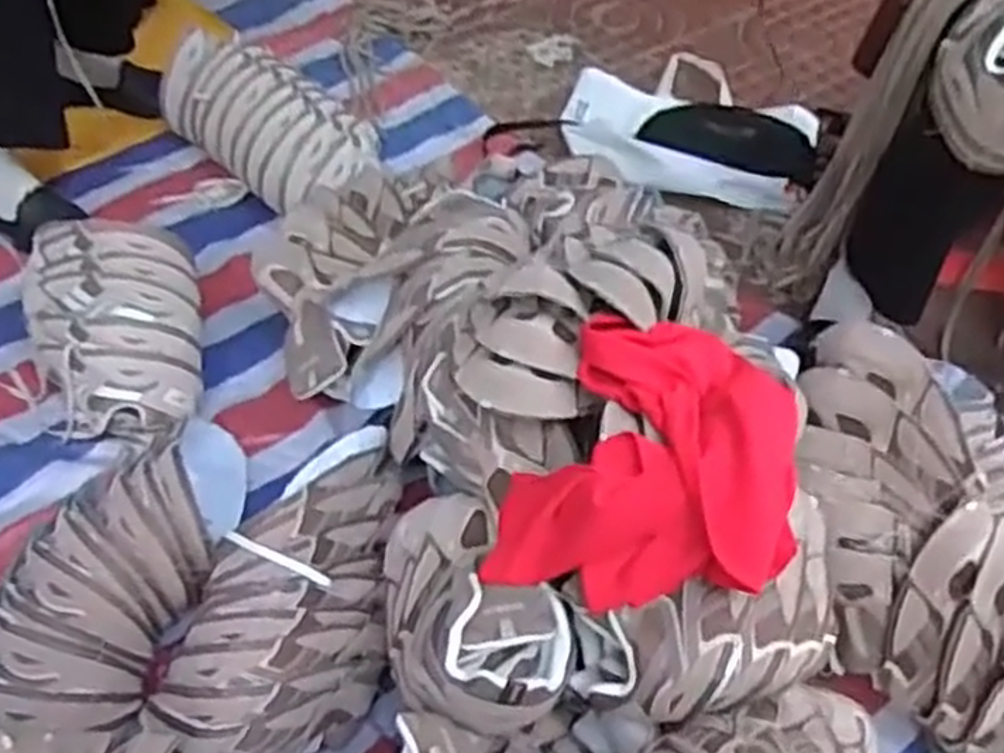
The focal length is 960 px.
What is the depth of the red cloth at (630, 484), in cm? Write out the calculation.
Edge pixels: (506, 488), (797, 488)
Real size ≈ 23.9 cm
Apparent size = 797 − 506 = 291 px
Distance from the camera = focal length × real size ÷ apparent size = 960 × 23.9 ÷ 291 = 78.8 cm
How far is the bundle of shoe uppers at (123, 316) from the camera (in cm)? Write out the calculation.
Edge pixels: (111, 221), (111, 438)
Real size ≈ 27.7 cm
Apparent size = 438 − 221 = 217 px
Distance from the camera = focal length × real size ÷ apparent size = 960 × 27.7 ÷ 217 = 122.5 cm
